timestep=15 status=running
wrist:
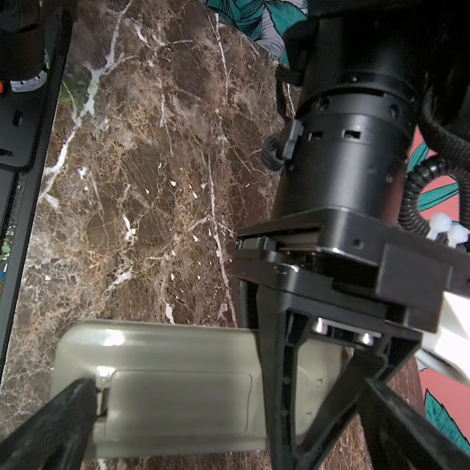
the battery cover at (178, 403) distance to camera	0.10 metres
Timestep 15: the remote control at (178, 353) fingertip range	0.02 metres
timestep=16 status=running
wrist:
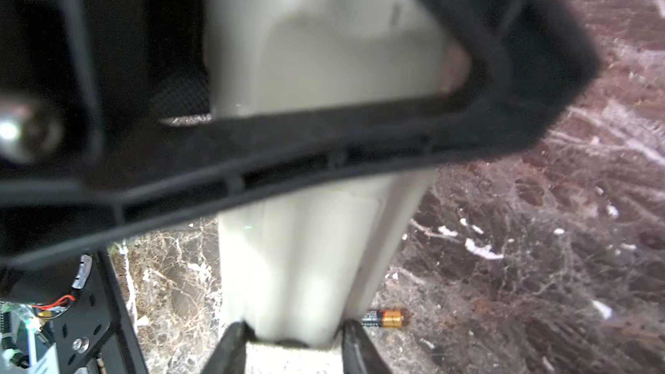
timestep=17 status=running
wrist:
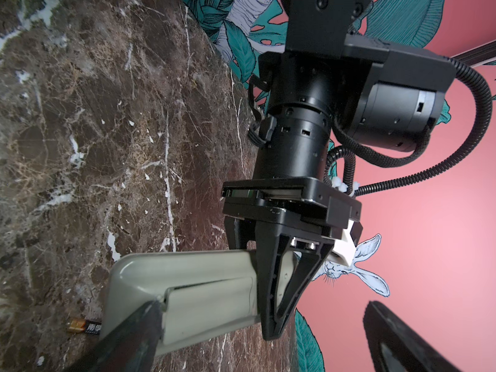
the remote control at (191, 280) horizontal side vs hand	left
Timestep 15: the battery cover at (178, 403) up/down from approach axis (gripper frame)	0.01 metres down
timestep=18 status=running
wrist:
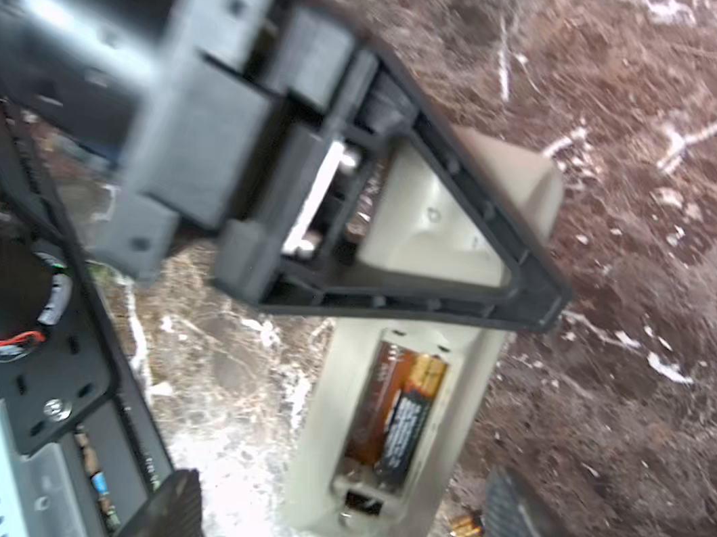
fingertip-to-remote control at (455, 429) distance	0.06 metres
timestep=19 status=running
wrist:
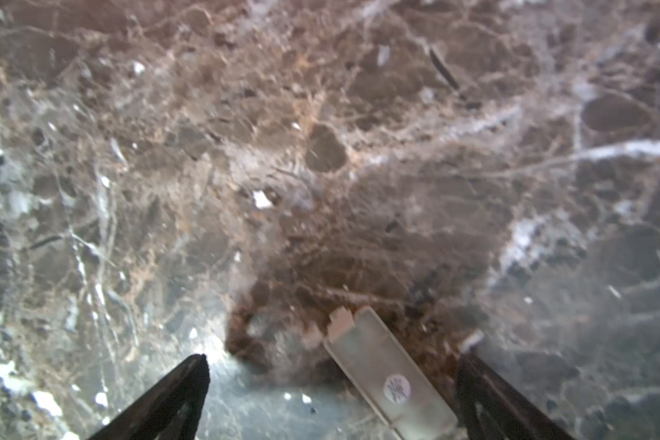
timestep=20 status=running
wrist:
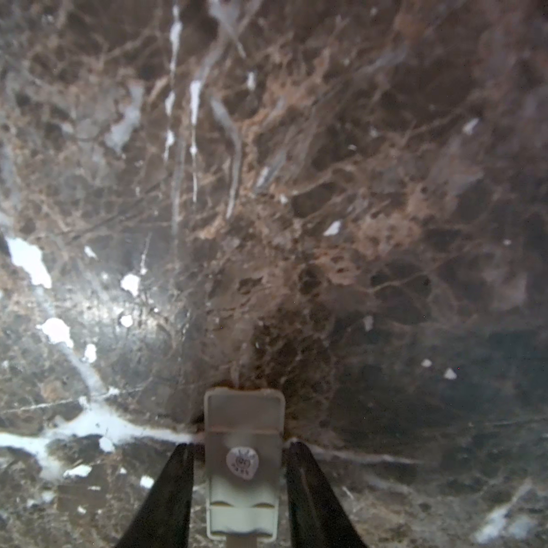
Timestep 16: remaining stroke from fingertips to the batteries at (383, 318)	0.06 metres
